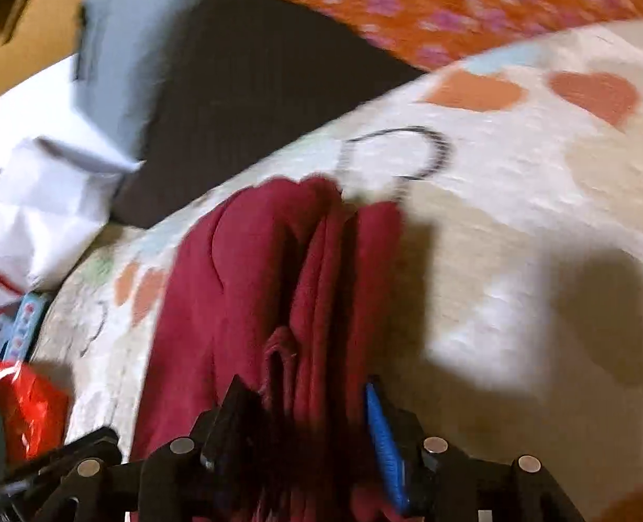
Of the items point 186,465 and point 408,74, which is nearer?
point 186,465

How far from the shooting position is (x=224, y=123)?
0.422m

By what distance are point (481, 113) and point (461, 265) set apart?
15.1 centimetres

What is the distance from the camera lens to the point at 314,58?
1.105 feet

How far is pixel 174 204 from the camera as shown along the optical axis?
0.559 meters

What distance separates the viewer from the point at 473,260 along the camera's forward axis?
0.169 m

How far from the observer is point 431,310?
0.167 m

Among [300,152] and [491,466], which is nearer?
[491,466]

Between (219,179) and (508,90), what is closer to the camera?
(508,90)

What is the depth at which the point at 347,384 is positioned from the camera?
111 millimetres

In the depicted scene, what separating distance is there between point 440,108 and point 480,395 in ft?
0.824

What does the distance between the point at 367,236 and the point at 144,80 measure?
1.481 feet

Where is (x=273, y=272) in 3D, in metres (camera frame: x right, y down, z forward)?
(-0.021, 0.005, 0.142)

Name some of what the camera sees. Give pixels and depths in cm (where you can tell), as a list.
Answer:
- red garment (257, 276): 14.0 cm
- red packet (27, 412)

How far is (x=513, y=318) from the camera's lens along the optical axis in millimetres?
139

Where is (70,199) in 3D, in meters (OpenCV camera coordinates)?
(-0.538, -0.154, 0.542)

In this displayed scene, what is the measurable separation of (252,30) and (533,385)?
1.397ft

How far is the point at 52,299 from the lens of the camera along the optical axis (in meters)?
0.571
